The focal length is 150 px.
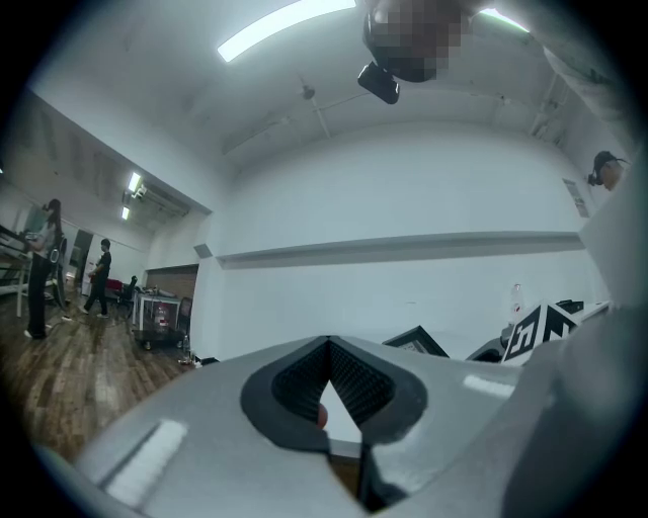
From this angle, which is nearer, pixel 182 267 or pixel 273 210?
pixel 273 210

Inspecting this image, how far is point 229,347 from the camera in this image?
4.882ft

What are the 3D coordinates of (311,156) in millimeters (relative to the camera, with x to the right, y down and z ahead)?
(-169, -1236, 1633)

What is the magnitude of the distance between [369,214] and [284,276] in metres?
0.97

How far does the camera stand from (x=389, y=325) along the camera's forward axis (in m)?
1.03

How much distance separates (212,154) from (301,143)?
1.33m

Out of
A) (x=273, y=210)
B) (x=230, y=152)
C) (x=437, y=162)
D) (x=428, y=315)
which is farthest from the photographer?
(x=230, y=152)

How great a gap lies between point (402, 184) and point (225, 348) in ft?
8.44

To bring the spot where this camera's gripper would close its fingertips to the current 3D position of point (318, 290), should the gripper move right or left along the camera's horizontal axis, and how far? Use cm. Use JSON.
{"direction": "left", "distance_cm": 6.8}

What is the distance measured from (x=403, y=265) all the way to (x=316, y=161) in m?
1.44

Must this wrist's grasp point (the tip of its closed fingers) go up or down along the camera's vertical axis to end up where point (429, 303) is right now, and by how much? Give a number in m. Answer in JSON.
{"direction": "down", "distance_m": 0.272}

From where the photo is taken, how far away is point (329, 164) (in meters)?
1.49

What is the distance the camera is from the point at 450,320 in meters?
0.88

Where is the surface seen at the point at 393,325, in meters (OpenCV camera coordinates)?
(0.501, 0.492, 1.021)

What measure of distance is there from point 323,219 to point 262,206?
83.5 cm

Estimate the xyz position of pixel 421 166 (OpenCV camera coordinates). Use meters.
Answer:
(0.867, -0.835, 1.120)

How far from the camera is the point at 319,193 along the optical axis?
4.635 ft

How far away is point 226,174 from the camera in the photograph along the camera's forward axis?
1.96 metres

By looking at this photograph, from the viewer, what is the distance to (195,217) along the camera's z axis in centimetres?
248.6

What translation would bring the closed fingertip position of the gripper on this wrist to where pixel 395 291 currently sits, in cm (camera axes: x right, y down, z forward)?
(52.2, 19.9, 97.6)

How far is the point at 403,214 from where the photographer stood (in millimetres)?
1075

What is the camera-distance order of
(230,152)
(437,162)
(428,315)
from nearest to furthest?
(428,315) < (437,162) < (230,152)

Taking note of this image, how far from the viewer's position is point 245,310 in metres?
1.53

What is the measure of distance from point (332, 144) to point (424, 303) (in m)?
1.91

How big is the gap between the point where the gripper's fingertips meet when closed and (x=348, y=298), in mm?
1132

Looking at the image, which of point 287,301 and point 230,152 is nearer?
point 287,301

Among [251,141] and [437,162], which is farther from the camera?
[251,141]
